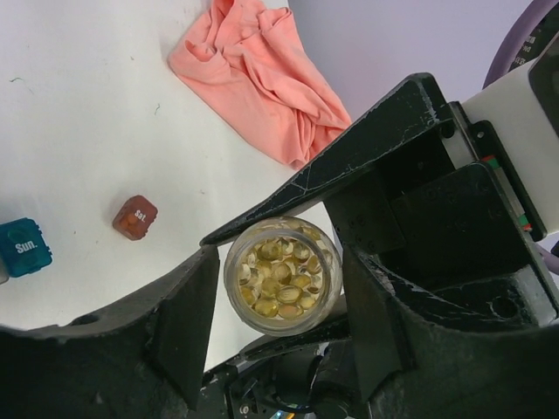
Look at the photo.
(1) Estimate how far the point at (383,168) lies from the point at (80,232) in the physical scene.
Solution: About 27.1 centimeters.
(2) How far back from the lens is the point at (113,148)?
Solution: About 34.0 centimeters.
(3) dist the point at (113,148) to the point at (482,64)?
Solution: About 58.4 centimeters.
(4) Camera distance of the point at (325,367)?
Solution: About 39.2 centimeters.
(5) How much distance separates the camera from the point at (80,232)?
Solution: About 30.1 centimeters.
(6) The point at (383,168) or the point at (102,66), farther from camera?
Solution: The point at (102,66).
